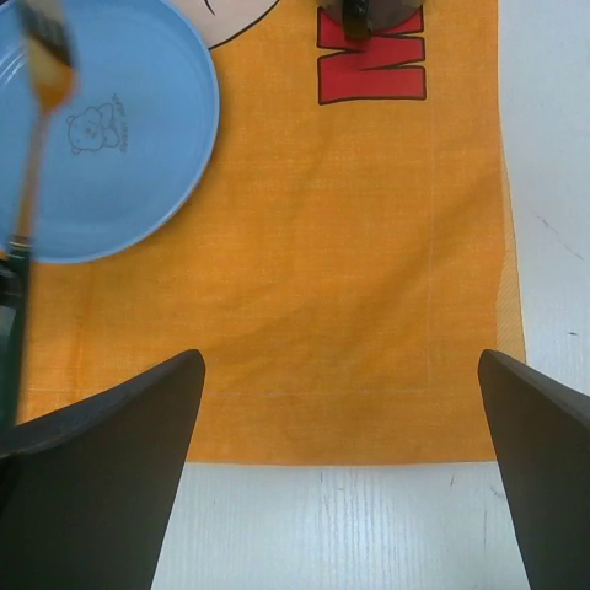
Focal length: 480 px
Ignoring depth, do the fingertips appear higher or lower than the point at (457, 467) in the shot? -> In the shot, the fingertips appear higher than the point at (457, 467).
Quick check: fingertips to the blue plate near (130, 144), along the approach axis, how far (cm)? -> 22 cm ahead.
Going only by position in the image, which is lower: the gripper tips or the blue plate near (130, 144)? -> The gripper tips are lower in the image.
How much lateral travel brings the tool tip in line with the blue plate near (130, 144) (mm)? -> I'd say 146 mm left.
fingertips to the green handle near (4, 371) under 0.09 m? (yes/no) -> no
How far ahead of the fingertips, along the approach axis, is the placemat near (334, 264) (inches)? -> Around 5 in to go.
